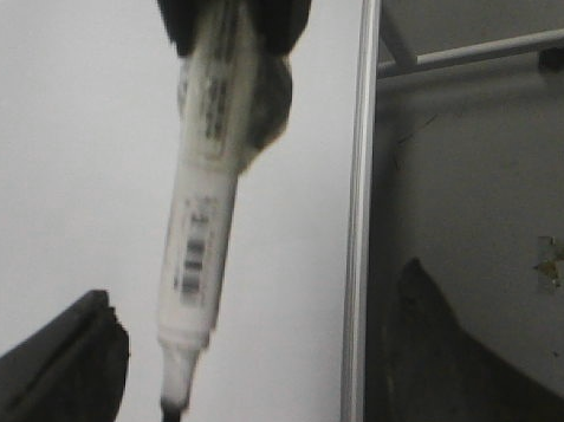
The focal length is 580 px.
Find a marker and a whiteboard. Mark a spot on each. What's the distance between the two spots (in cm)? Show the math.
Marker: at (224, 62), depth ~ 12.9 cm
Whiteboard: at (26, 111), depth ~ 33.5 cm
Offset across the image ~ 12.6 cm
Depth offset = 33.5 - 12.9 = 20.6 cm
Distance = sqrt(offset across the image**2 + depth offset**2) = sqrt(12.6**2 + 20.6**2) = 24.1 cm
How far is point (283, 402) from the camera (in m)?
0.367
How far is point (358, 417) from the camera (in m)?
0.391
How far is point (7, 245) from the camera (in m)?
0.316
